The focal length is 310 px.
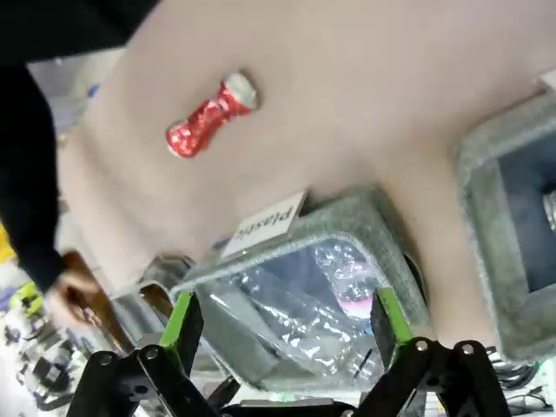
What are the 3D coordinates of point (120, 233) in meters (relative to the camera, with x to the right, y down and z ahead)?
(-0.352, 0.040, 0.640)

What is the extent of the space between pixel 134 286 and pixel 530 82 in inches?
26.03

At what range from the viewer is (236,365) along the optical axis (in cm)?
45.0

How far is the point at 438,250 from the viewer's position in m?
0.312

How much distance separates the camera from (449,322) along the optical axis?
13.23 inches

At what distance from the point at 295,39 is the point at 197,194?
0.264m

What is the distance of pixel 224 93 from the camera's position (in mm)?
309

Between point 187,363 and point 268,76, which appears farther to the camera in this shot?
point 268,76

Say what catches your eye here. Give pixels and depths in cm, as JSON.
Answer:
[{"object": "Plastic basket", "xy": [347, 213], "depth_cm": 28.4}, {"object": "red can", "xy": [208, 117], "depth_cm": 33.2}]

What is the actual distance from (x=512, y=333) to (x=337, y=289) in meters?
0.201

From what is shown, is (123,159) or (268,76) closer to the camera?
(268,76)

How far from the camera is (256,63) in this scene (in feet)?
1.070

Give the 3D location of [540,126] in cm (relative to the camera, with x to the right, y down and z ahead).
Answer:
(17.5, -5.9, 15.0)

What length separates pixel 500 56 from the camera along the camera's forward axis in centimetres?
20.3

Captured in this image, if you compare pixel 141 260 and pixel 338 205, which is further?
pixel 141 260

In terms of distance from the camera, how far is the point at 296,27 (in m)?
0.286

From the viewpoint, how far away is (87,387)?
2.90 inches

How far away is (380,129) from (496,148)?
136mm
